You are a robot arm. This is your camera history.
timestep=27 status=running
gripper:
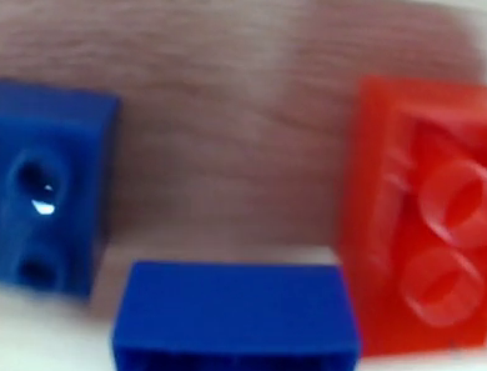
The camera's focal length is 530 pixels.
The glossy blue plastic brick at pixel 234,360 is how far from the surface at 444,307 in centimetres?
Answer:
4.1 centimetres
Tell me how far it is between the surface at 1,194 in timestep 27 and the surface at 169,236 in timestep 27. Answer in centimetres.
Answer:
3.6 centimetres
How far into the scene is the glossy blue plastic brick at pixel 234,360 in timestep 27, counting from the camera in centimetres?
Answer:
6.6 centimetres
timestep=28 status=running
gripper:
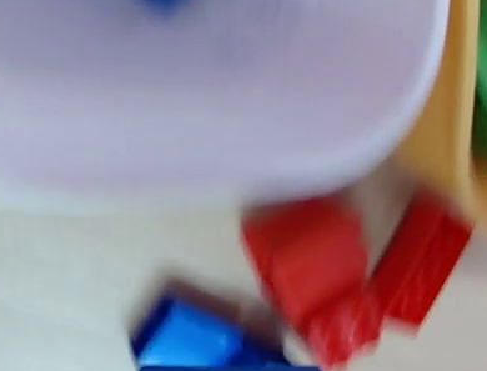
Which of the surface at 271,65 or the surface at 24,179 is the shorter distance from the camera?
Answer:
the surface at 24,179
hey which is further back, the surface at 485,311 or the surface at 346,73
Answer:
the surface at 485,311
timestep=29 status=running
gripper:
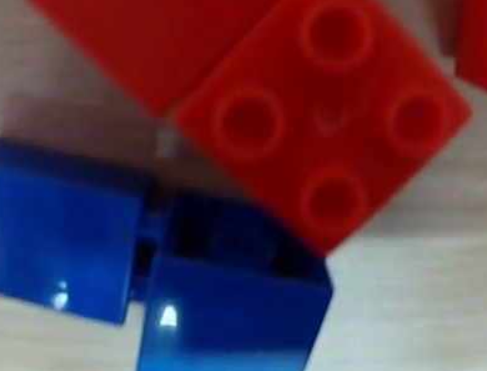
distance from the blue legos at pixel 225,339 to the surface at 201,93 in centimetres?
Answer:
4.6 centimetres
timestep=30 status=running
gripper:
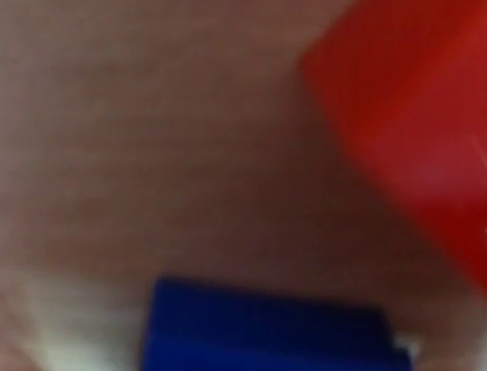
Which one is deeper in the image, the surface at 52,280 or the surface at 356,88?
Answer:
the surface at 52,280
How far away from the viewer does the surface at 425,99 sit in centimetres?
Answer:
3.8 centimetres
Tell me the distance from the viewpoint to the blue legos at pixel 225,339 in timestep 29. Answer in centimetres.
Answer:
9.2 centimetres
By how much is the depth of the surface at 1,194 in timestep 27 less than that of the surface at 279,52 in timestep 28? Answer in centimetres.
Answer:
11.8 centimetres
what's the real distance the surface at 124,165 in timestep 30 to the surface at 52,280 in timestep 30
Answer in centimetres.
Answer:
2.5 centimetres
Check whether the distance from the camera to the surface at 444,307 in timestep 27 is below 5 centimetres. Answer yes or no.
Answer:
no
